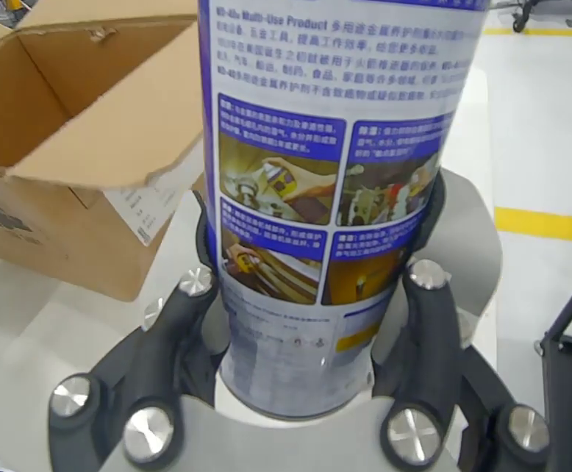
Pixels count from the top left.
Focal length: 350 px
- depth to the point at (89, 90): 45.3 centimeters
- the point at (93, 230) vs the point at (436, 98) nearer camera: the point at (436, 98)
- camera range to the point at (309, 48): 5.9 centimeters
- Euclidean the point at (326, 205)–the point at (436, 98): 3.2 centimeters
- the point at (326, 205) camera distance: 7.7 centimeters
